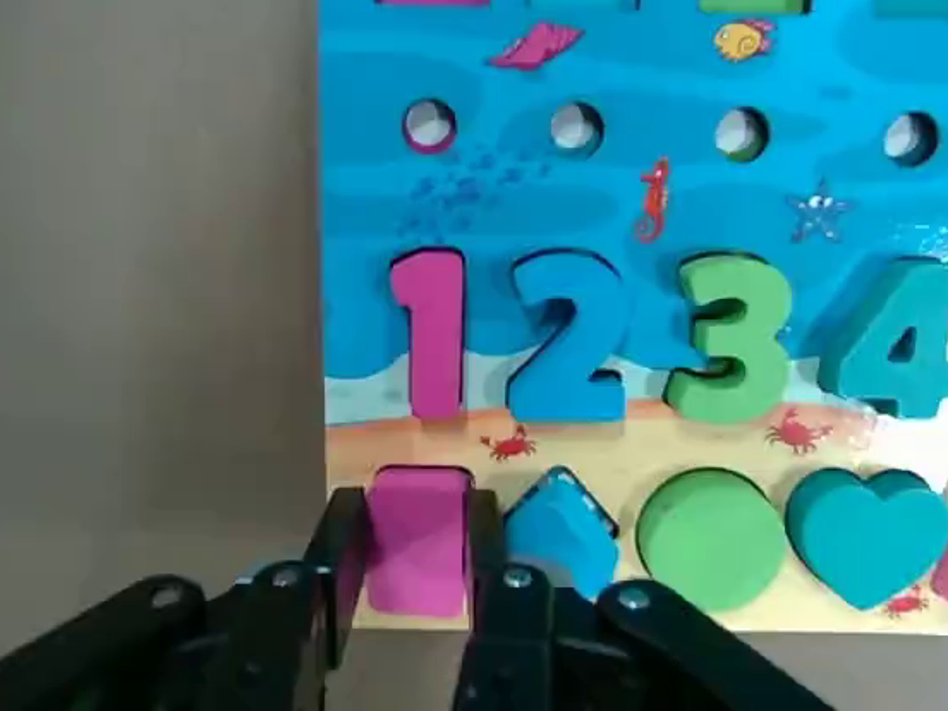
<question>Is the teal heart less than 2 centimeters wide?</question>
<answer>Nope</answer>
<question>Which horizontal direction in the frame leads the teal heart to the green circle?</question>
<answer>Left</answer>
